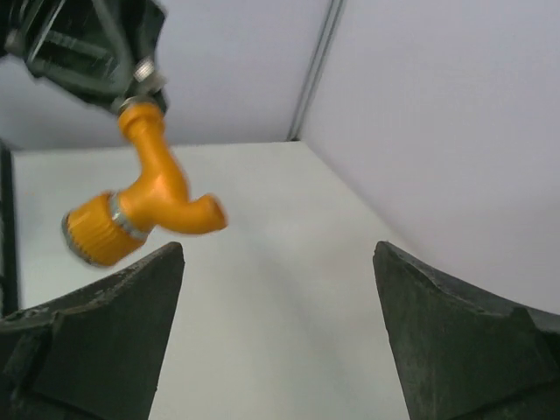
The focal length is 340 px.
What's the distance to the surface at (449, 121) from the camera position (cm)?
66.2 cm

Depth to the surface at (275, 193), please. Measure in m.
0.775 m

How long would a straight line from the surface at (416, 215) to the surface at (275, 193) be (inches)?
12.5 in

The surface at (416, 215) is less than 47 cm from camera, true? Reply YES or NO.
NO

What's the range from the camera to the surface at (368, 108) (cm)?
81.9 cm

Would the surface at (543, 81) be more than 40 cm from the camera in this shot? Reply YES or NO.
YES

